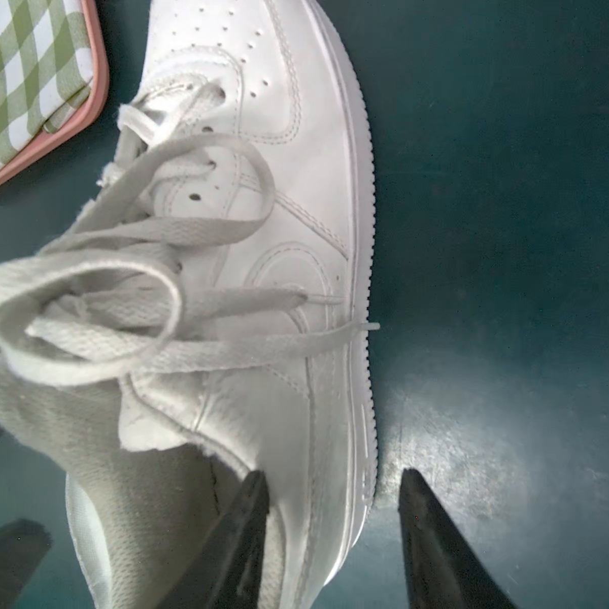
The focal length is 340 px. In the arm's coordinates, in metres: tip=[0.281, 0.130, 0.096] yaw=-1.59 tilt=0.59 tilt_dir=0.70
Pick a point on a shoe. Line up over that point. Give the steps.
Shoe: at (124, 341)
Spot straight below the gripper: (391, 401)
Error right in the image ≈ -0.050 m
Error up in the image ≈ 0.040 m
Image right, in the arm's axes = (cos(yaw), sin(yaw)) = (cos(-1.59), sin(-1.59)) = (-0.019, -1.000)
Image up, in the arm's axes = (-sin(yaw), cos(yaw)) = (1.000, -0.019)
Move = error right · image right + error up · image up = -0.050 · (-0.019, -1.000) + 0.040 · (1.000, -0.019) = (0.041, 0.049) m
Target = tip + move = (0.281, 0.130) + (0.041, 0.049) = (0.322, 0.179) m
Distance to move = √(0.041² + 0.049²) = 0.064 m
Lined up already (within 0.02 m)? 0.064 ≥ 0.02, so no
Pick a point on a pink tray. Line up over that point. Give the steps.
Pink tray: at (46, 142)
Spot straight below the gripper: (391, 401)
Error right in the image ≈ -0.249 m
Error up in the image ≈ 0.151 m
Image right, in the arm's axes = (cos(yaw), sin(yaw)) = (cos(-1.59), sin(-1.59)) = (-0.019, -1.000)
Image up, in the arm's axes = (-sin(yaw), cos(yaw)) = (1.000, -0.019)
Move = error right · image right + error up · image up = -0.249 · (-0.019, -1.000) + 0.151 · (1.000, -0.019) = (0.156, 0.246) m
Target = tip + move = (0.281, 0.130) + (0.156, 0.246) = (0.437, 0.376) m
Distance to move = √(0.156² + 0.246²) = 0.291 m
Lined up already (within 0.02 m)? 0.291 ≥ 0.02, so no
